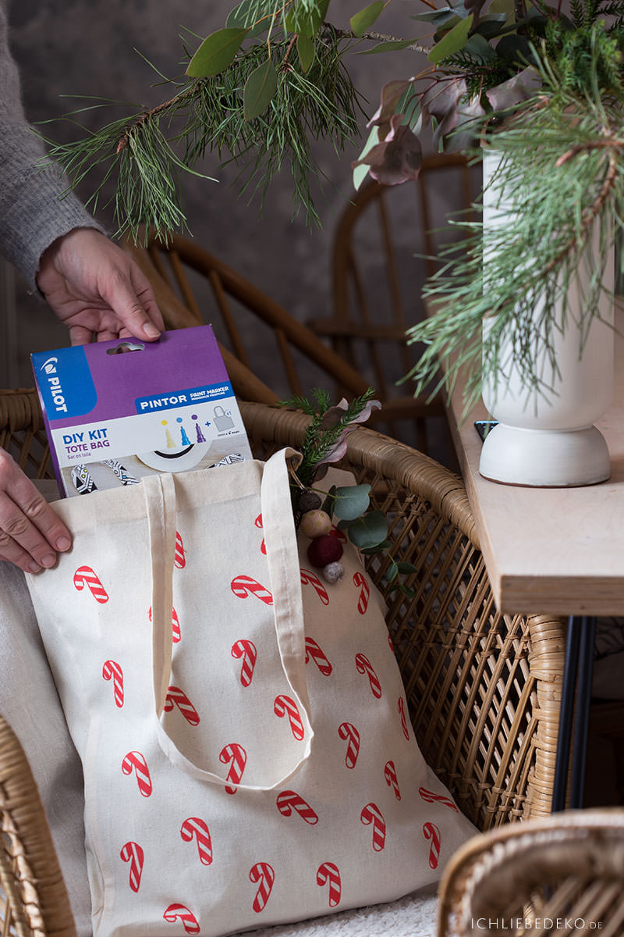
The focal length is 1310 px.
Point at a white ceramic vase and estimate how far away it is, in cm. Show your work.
Pixel: (561, 407)
Edge pixels: (493, 151), (552, 486)
Apparent span = √((552 − 493)² + (486 − 151)²) = 340 px
Real span ≈ 26.8 cm
Distance from the camera = focal length × real span ÷ apparent span = 1310 × 26.8 ÷ 340 = 103.3 cm
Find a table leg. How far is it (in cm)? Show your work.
Pixel: (567, 713)
Edge pixels: (563, 809), (582, 618)
Apparent span = √((582 − 563)² + (809 − 618)²) = 192 px
Real span ≈ 15.2 cm
Distance from the camera = focal length × real span ÷ apparent span = 1310 × 15.2 ÷ 192 = 103.7 cm
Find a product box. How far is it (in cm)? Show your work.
Pixel: (137, 409)
Edge pixels: (44, 417), (235, 400)
Apparent span = √((235 − 44)² + (417 − 400)²) = 192 px
Real span ≈ 17.5 cm
Distance from the camera = focal length × real span ÷ apparent span = 1310 × 17.5 ÷ 192 = 119.4 cm
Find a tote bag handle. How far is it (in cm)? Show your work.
Pixel: (281, 603)
Edge pixels: (235, 786), (264, 465)
Apparent span = √((264 − 235)² + (786 − 465)²) = 322 px
Real span ≈ 27.1 cm
Distance from the camera = focal length × real span ÷ apparent span = 1310 × 27.1 ÷ 322 = 110.3 cm
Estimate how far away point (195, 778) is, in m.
1.068
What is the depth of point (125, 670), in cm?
110.0
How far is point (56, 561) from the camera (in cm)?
112.9
